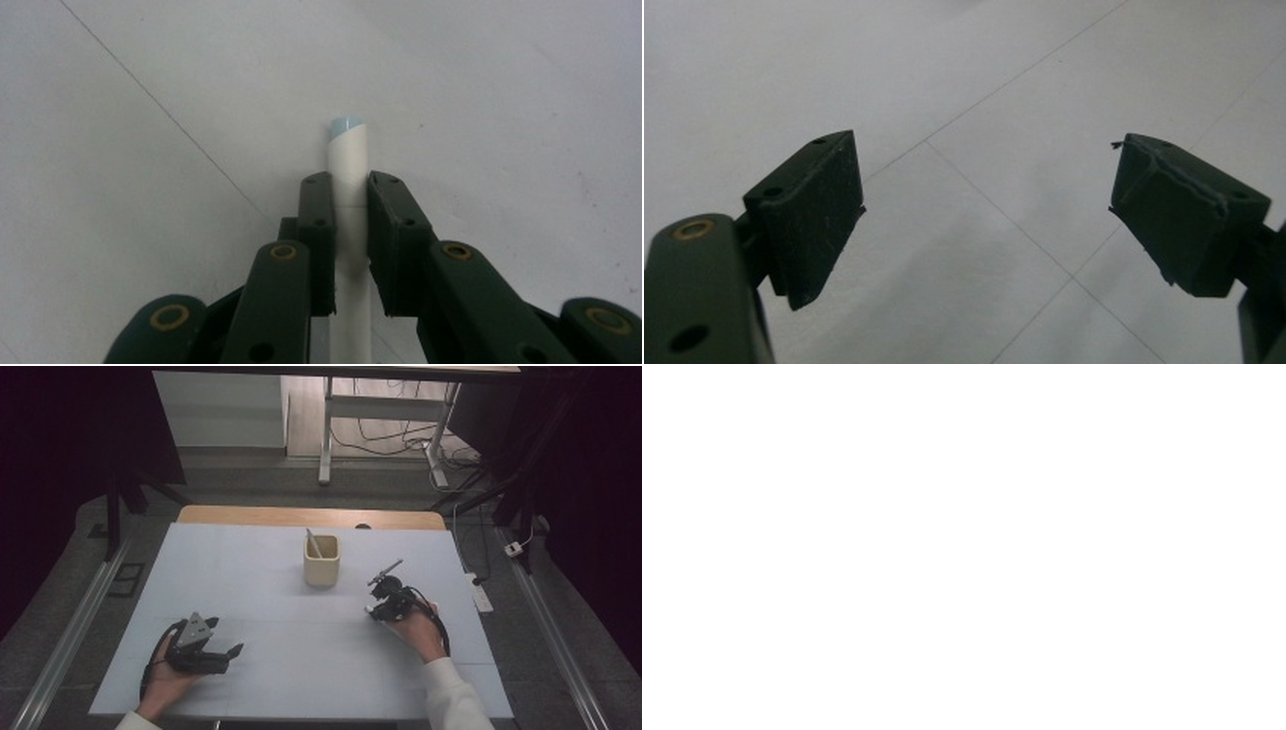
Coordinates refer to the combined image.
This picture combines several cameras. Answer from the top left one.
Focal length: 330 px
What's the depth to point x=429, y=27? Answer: 11 cm.
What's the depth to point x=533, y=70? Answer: 11 cm.
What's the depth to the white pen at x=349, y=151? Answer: 9 cm.
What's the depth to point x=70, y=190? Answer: 11 cm.
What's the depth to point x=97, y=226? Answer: 11 cm.
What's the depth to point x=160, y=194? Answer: 11 cm.
